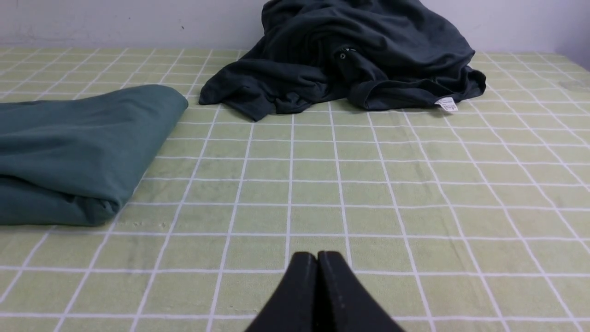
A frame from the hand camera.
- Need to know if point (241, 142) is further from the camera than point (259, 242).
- yes
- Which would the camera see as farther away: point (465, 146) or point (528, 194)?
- point (465, 146)
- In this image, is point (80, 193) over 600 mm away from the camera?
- no
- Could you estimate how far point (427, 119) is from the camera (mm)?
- approx. 526 mm
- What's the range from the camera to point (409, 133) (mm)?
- approx. 496 mm
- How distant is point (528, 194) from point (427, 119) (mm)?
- approx. 165 mm
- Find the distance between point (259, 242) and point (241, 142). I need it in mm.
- approx. 163 mm
